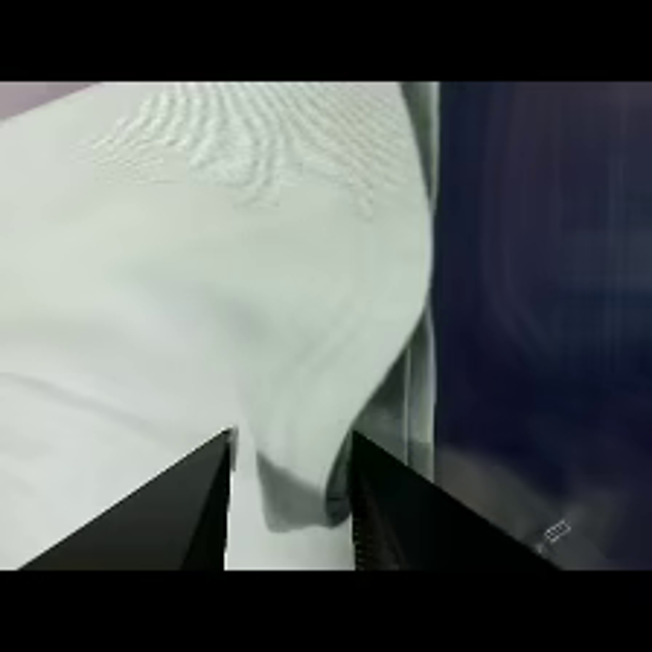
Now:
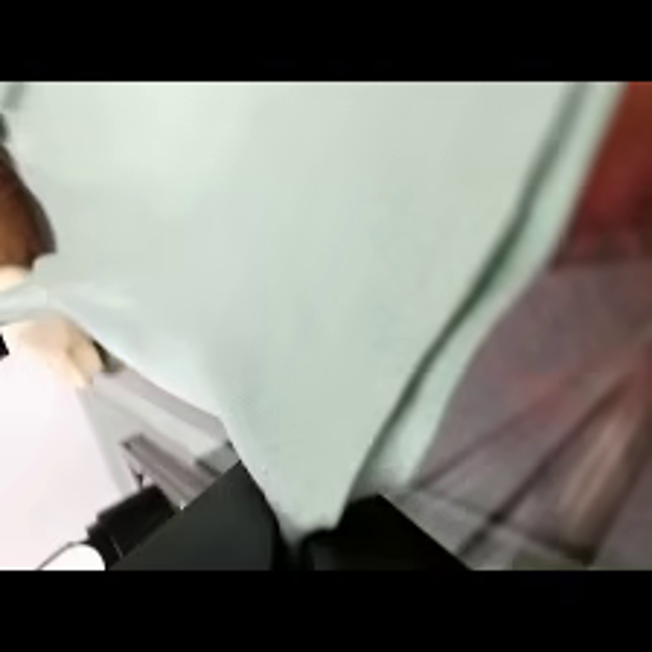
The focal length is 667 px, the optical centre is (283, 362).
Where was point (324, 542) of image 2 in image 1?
on the gripper
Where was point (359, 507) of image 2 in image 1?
on the gripper
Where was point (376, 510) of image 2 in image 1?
on the gripper
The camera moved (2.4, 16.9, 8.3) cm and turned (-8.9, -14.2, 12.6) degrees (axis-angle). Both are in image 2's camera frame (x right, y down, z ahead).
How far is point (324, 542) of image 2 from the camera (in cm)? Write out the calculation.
Match in image 1: it moves with the camera, so can't triangulate
Estimated depth: about 11.4 cm
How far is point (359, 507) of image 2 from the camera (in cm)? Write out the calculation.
Match in image 1: it moves with the camera, so can't triangulate
Estimated depth: about 12.3 cm
